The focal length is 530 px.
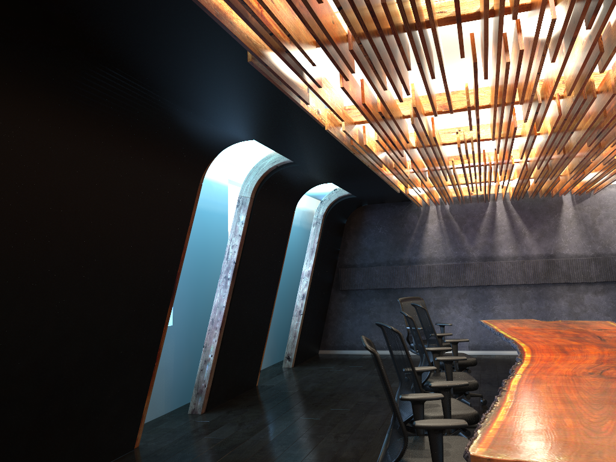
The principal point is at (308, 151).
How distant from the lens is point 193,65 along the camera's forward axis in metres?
3.59

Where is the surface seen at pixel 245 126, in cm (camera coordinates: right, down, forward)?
(-60, -24, 505)

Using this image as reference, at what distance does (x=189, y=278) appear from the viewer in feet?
24.6

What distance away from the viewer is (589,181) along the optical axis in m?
8.68

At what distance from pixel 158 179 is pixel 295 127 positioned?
4.56 ft

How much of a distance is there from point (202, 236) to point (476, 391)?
4437 mm

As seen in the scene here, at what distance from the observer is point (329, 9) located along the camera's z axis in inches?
117

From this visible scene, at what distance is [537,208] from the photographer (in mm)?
10381

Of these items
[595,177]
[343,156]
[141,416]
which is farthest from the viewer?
[595,177]

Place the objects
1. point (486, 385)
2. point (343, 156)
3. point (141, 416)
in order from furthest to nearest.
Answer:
point (486, 385)
point (343, 156)
point (141, 416)

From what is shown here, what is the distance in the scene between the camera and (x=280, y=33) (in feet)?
9.72

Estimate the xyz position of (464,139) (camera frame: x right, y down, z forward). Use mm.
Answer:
(1758, -141, 5919)

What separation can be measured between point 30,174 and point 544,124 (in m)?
4.83

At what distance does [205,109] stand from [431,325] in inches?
153

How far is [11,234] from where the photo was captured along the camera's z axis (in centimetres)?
353

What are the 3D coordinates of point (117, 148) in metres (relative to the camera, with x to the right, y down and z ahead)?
(-1.57, -0.02, 4.34)

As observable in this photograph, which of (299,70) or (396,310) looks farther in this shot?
(396,310)

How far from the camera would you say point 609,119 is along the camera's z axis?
489 cm

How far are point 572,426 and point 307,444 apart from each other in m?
3.19

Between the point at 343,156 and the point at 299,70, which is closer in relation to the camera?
the point at 299,70

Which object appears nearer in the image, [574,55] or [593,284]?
[574,55]

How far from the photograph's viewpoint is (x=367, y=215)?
11.4 m

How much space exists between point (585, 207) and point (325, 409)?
6.62 meters
